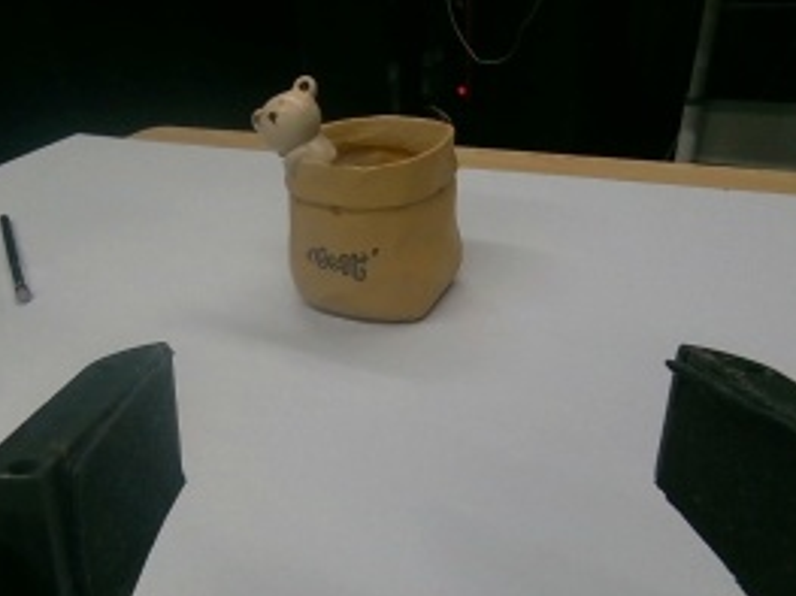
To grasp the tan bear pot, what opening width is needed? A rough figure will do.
74 millimetres
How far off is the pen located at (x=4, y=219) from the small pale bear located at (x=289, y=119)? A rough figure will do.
306 millimetres
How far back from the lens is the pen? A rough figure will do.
477 millimetres
